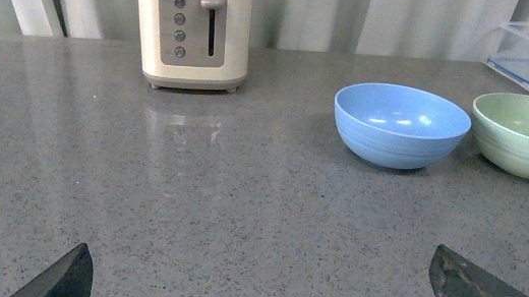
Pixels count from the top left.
left/right shift for the green bowl located at (517, 157) = Right 28.2 centimetres
the blue bowl located at (384, 119) lateral side vs the fingertips = Right
gripper approach distance the green bowl located at (517, 157) = 26.9 centimetres
